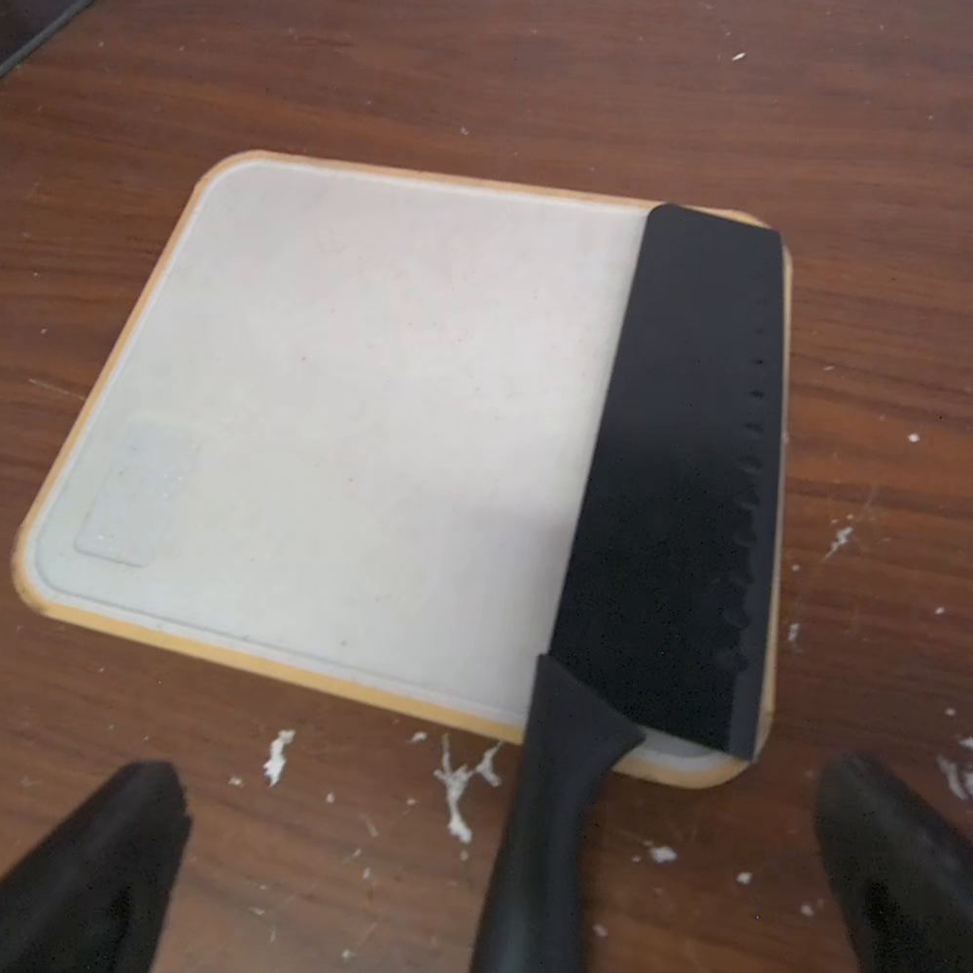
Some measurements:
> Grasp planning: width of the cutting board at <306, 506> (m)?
Close to 0.200 metres.
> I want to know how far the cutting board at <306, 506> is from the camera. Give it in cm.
Maybe 23.8 centimetres.
